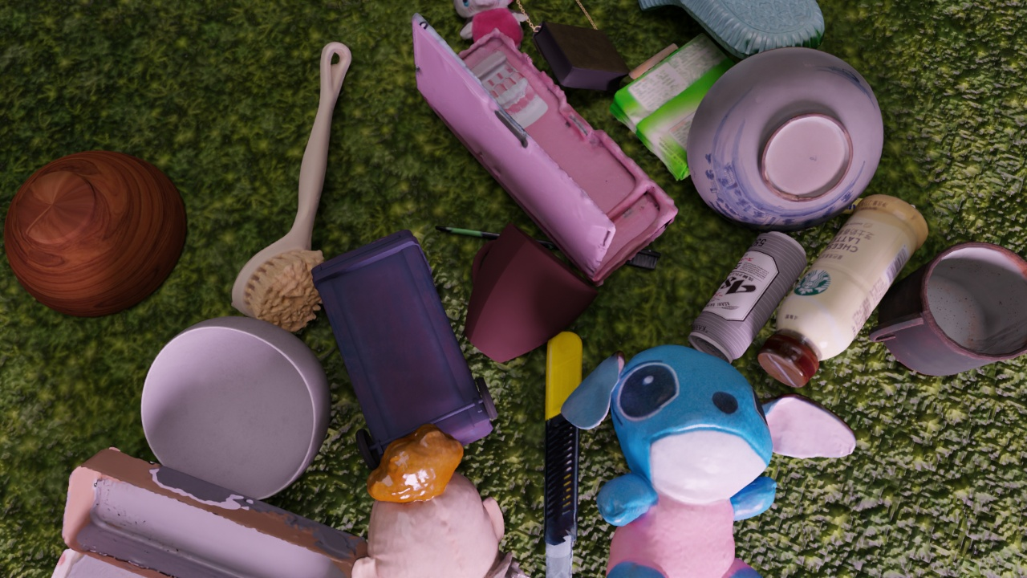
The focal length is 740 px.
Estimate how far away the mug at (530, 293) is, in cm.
57.3
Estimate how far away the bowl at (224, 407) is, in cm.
54.8
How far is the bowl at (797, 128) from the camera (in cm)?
55.5
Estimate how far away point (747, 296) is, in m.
0.55
